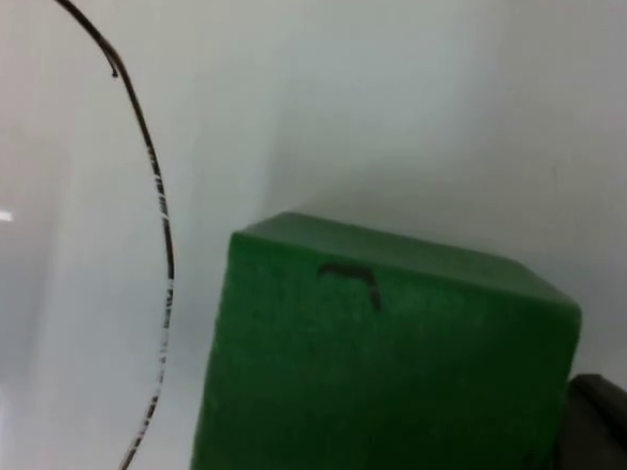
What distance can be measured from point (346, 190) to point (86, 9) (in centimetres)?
7.0

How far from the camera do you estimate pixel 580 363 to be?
0.140 metres

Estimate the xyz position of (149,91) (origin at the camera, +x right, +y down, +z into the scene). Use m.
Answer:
(-0.036, -0.032, 0.147)

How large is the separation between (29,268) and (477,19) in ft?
0.373

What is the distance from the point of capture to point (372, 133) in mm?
141

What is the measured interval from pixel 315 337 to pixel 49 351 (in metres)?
0.088

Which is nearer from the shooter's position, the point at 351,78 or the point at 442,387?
the point at 442,387

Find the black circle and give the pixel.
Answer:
(156, 218)

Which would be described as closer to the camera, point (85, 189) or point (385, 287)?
point (385, 287)

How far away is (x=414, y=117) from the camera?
0.140 metres

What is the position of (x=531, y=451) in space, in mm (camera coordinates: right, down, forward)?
(31, 30, 92)

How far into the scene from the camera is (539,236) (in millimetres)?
139

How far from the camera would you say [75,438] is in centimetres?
15.6

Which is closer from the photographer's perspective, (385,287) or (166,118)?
(385,287)

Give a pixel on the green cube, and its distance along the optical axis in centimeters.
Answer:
(380, 369), 9.3 centimeters

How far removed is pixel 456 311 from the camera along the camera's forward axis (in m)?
0.092

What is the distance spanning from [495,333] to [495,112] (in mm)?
62

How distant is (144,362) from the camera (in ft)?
0.499

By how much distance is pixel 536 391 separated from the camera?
0.091 m
